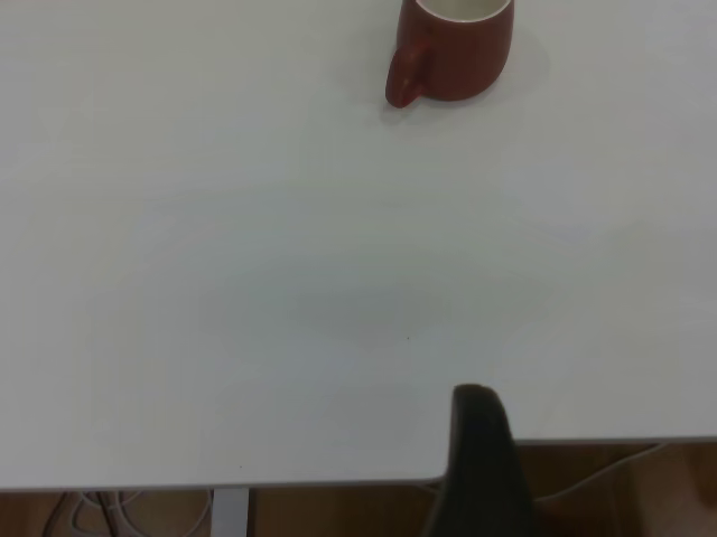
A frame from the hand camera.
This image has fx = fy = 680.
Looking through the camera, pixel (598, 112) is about 57.8 cm away.
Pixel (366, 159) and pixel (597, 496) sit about 109.7 cm from each other.
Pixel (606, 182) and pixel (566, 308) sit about 11.7 cm from each other.
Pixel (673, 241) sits 52.3 cm from the camera.
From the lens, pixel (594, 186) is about 54.5 cm away.
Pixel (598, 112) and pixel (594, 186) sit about 7.5 cm from each other.
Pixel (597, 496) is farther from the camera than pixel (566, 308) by 89.5 cm.
